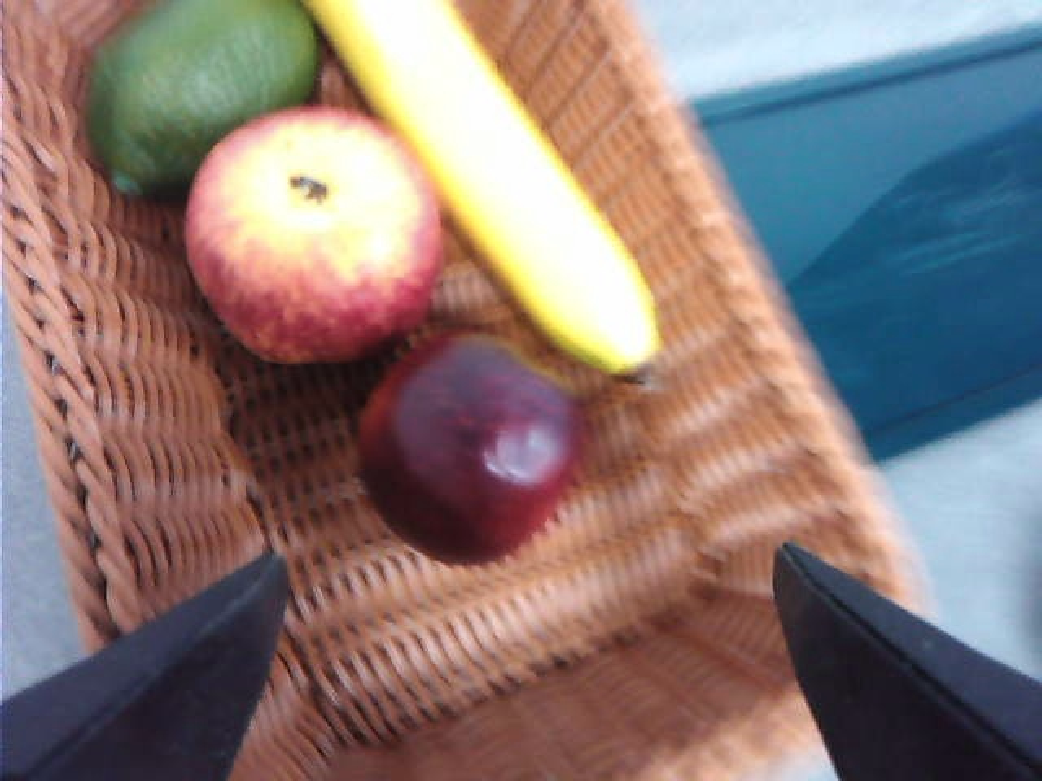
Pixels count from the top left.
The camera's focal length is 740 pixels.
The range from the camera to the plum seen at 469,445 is 0.184m.
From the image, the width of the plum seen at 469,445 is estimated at 0.059m.
